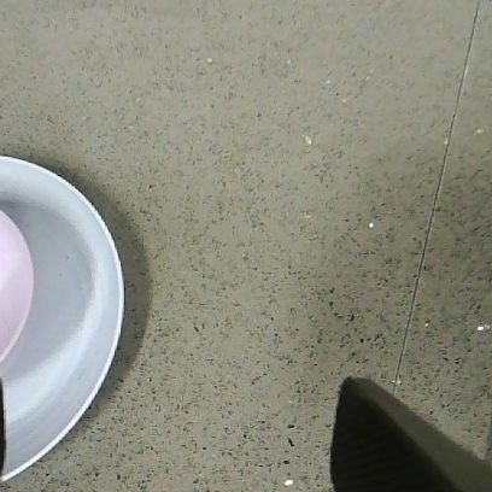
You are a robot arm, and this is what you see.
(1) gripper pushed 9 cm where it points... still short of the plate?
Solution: yes
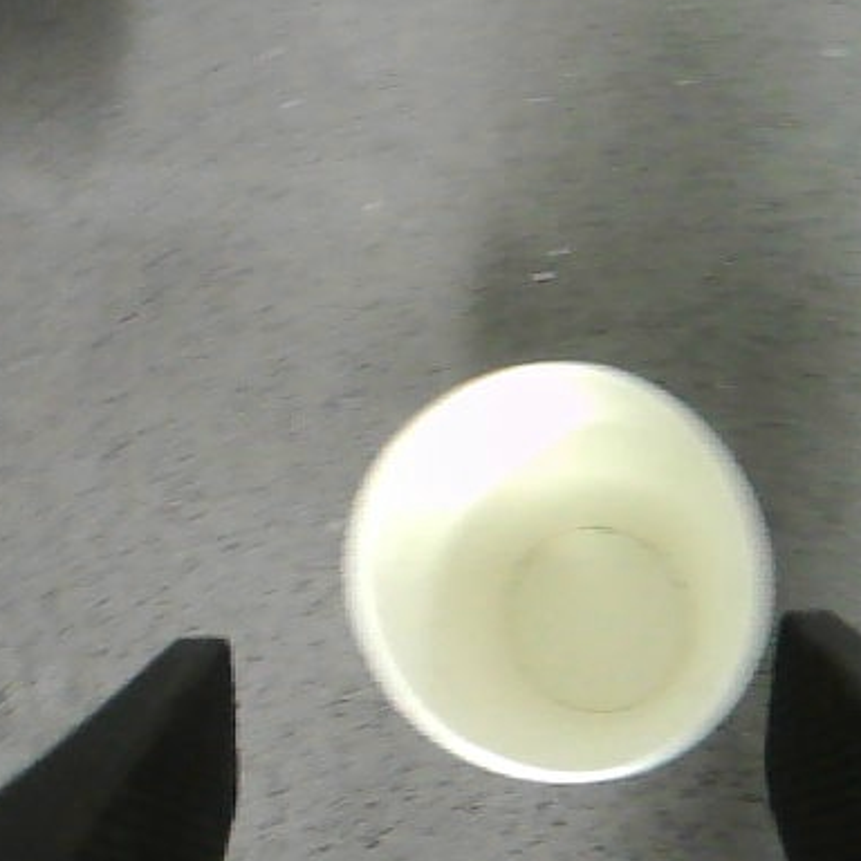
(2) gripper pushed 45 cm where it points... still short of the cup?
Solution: no
